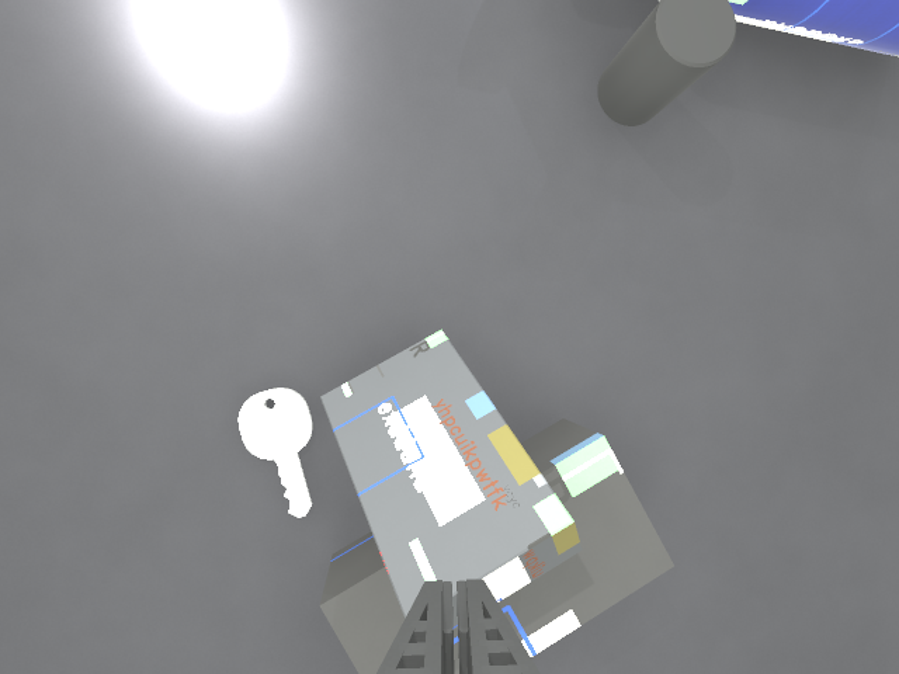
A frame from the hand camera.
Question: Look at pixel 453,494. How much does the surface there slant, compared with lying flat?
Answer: ~46°

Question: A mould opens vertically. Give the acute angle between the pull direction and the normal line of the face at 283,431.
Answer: ~0°

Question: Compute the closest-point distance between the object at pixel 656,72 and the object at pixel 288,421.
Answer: ~16.4 cm

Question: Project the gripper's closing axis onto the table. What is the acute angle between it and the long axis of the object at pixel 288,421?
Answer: ~76°

